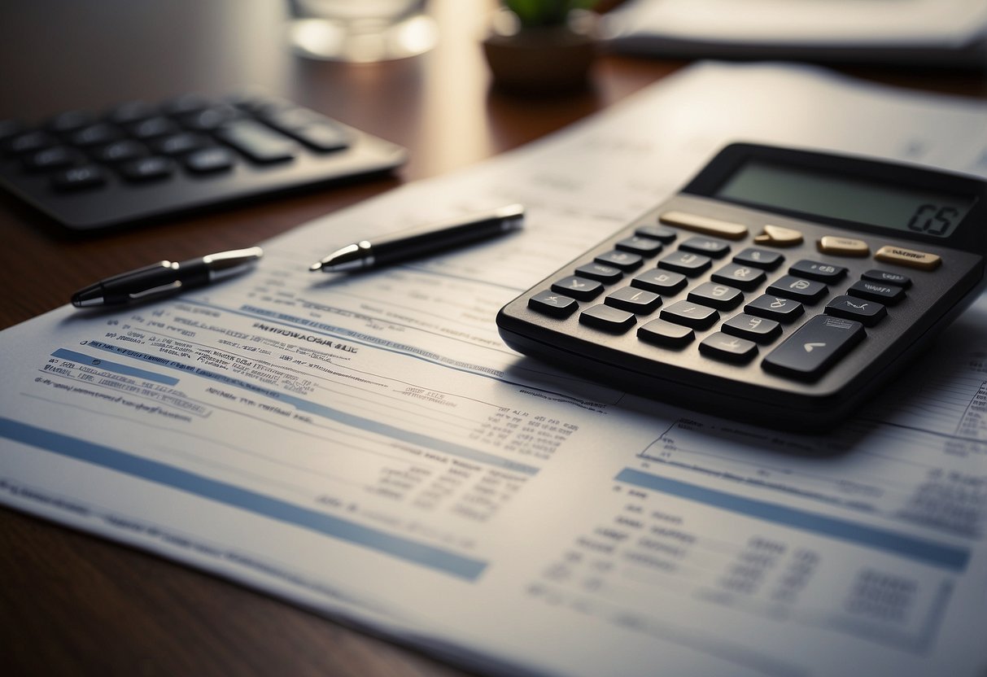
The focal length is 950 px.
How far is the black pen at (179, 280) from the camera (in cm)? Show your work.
Edges: (71, 300), (263, 252)
Physical size parallel to the image plane ≈ 9.0 cm
Size in the image = √((263 - 71)² + (300 - 252)²) = 198 px
Distance = focal length · physical size / size in the image = 950 · 9.0 / 198 = 43.2 cm
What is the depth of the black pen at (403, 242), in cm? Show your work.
Edges: (308, 269), (525, 216)
Physical size parallel to the image plane ≈ 11.2 cm
Size in the image = √((525 - 308)² + (269 - 216)²) = 223 px
Distance = focal length · physical size / size in the image = 950 · 11.2 / 223 = 47.7 cm
